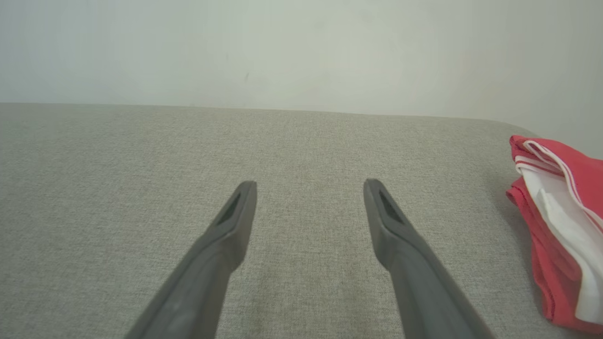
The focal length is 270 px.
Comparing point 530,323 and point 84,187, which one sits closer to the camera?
point 530,323

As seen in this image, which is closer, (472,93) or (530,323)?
(530,323)

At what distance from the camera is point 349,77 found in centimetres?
53.6

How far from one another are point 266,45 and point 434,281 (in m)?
0.532

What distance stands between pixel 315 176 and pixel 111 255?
165mm

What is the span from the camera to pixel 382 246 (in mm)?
87

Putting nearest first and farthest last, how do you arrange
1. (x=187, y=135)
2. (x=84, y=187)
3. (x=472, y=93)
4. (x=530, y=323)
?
(x=530, y=323), (x=84, y=187), (x=187, y=135), (x=472, y=93)

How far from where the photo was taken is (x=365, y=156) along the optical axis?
28.3cm

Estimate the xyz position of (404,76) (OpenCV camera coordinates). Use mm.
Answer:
(203, -185, 524)

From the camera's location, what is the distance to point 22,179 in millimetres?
248

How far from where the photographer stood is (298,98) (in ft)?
1.857

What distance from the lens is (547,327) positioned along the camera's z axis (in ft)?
0.473

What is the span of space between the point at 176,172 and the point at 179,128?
102mm

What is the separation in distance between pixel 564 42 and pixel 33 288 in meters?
0.789

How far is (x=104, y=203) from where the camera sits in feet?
0.731

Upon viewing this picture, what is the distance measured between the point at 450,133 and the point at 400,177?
146mm

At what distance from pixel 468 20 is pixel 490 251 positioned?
460mm

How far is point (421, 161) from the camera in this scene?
0.280 meters

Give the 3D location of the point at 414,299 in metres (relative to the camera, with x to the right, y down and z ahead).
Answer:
(0.030, 0.035, 0.068)

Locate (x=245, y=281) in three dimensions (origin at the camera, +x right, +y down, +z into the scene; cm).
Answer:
(-3.5, 7.0, 17.0)

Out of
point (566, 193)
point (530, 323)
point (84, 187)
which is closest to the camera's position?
point (530, 323)

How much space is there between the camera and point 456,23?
47.1 cm
